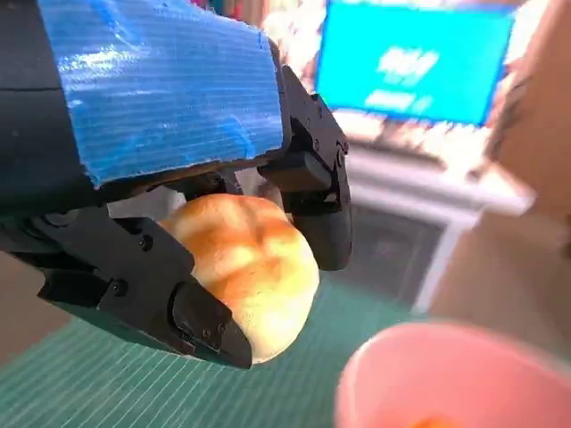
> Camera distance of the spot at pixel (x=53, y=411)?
238 mm
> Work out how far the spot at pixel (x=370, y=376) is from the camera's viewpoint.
223 mm
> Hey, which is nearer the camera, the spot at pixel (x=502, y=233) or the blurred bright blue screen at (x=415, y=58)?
the blurred bright blue screen at (x=415, y=58)
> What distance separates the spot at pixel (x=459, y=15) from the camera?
961 mm
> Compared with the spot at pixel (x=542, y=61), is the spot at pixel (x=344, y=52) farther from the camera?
no
